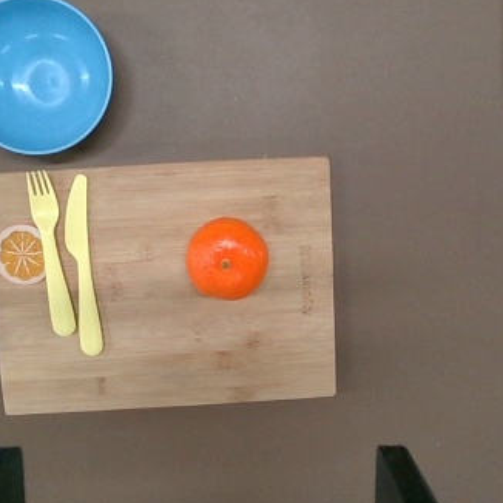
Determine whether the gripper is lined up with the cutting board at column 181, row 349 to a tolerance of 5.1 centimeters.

No.

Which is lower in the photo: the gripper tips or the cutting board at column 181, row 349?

The gripper tips.

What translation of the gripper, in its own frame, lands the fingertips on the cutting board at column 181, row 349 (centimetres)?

Left by 4.7 centimeters / down by 8.7 centimeters / forward by 41.3 centimeters.

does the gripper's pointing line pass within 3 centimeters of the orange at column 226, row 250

Yes.

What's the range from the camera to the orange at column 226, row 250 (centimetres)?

51.5 centimeters.

